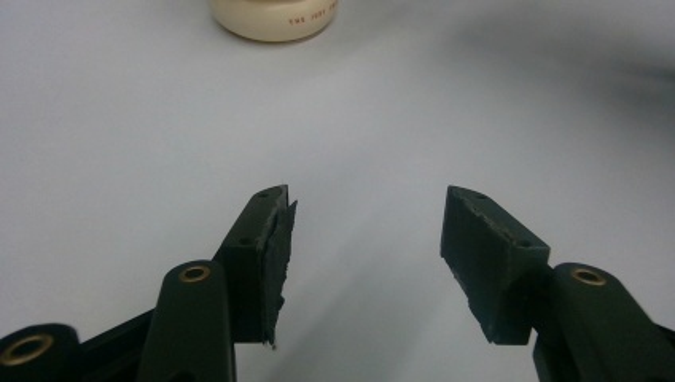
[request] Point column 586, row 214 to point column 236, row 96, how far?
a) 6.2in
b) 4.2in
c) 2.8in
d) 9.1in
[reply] d) 9.1in
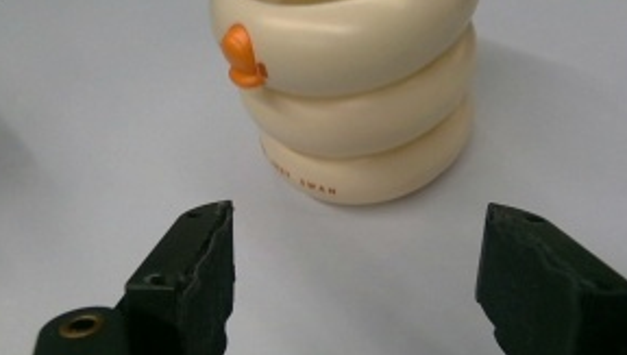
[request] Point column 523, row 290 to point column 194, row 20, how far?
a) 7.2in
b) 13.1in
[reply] b) 13.1in
